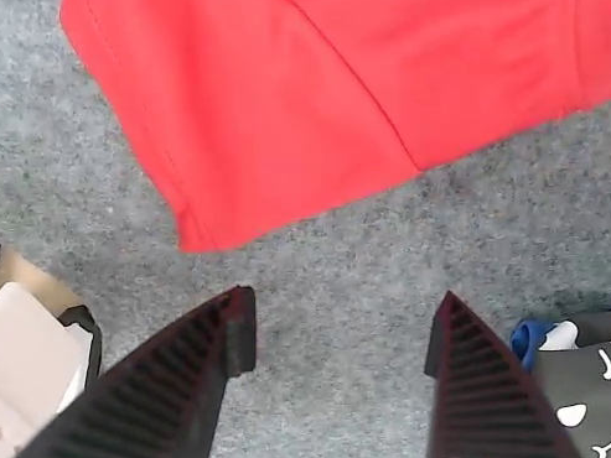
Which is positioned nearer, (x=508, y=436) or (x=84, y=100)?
(x=508, y=436)

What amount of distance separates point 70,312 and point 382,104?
6.14 inches

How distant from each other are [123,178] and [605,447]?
0.218 meters

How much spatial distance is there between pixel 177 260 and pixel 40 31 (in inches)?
3.89

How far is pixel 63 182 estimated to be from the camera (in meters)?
0.213

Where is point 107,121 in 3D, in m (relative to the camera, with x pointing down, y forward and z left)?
(-0.040, 0.204, 0.073)

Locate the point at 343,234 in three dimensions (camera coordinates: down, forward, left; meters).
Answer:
(0.002, 0.227, -0.016)

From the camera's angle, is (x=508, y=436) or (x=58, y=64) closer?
(x=508, y=436)

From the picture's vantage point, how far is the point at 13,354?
0.180m

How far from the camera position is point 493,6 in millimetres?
188

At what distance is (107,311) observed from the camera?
0.240m

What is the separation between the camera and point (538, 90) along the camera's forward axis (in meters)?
0.200

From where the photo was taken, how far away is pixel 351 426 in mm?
271

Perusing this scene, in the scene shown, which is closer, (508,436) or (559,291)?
(508,436)

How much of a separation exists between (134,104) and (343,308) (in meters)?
0.119

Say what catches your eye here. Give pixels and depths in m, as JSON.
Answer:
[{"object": "sleeve", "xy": [244, 100], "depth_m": 0.202}]

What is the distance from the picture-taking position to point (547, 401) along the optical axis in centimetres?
9.3

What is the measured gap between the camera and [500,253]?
0.765ft
